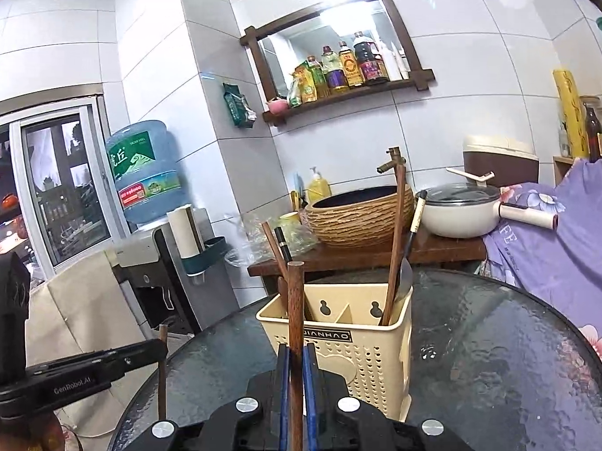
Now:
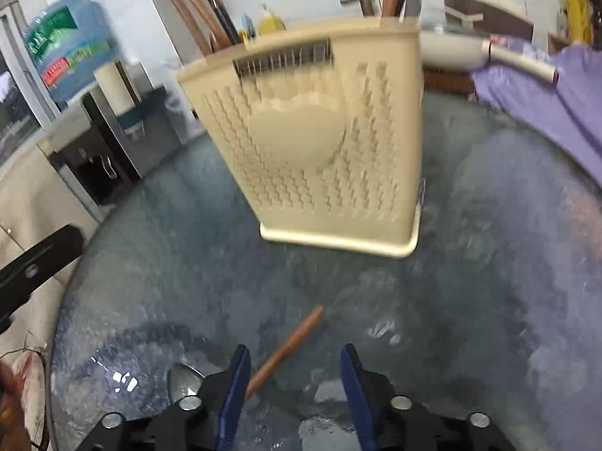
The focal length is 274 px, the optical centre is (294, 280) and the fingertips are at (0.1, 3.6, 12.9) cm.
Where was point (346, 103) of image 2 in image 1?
[357, 362]
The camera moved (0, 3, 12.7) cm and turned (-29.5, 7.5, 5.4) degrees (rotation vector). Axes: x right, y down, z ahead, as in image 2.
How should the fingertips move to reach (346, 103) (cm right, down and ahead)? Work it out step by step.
Match in image 1: (357, 362)
Lens distortion: too large to triangulate
Estimated depth ≈ 11.0 cm
Right of the camera ≈ 2.6 cm
Down from the camera ≈ -8.5 cm
From the fingertips = (right, down, depth) − fingertips = (2.6, -8.5, 11.0) − (0.1, 3.6, 12.9) = (2.5, -12.1, -1.9) cm
Would the fingertips close on that exact spot? no
